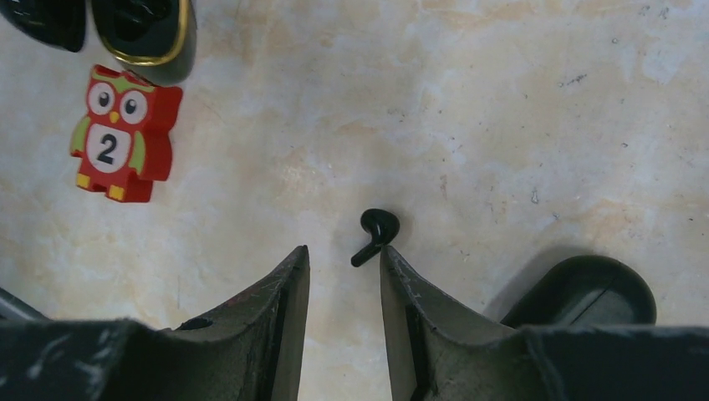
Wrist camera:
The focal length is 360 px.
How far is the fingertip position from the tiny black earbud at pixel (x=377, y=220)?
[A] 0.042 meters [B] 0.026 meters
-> [B]
